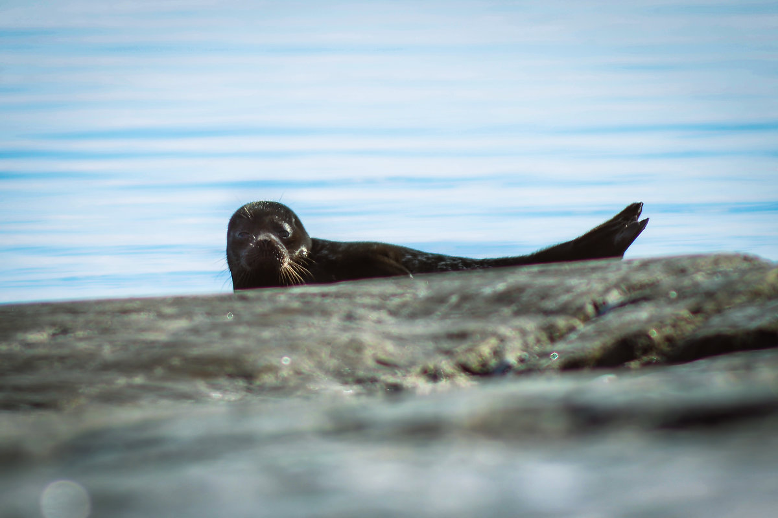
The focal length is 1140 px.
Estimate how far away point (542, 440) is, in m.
1.16
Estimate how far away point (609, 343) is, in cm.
141.1
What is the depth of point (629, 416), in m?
1.17
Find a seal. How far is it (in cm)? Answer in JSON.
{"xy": [323, 260], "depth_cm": 277.9}
